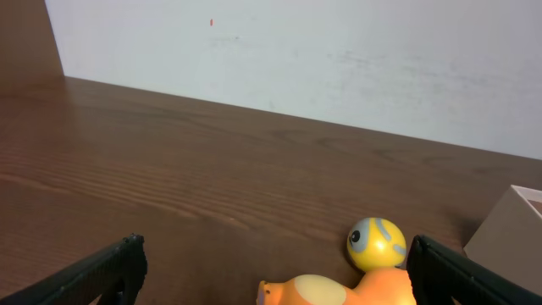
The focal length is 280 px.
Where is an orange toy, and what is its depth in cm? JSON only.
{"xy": [384, 288], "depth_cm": 21.3}
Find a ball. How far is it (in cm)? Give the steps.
Location: (375, 241)
Endpoints: (347, 248), (404, 238)
Apparent size = √((404 − 347)² + (248 − 238)²) = 58 px
Actual size ≈ 5.6 cm
Distance = focal length × actual size / apparent size = 280 × 5.6 / 58 = 27.0 cm
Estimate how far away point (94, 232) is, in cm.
29.2
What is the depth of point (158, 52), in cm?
59.2
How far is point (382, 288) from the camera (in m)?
0.213
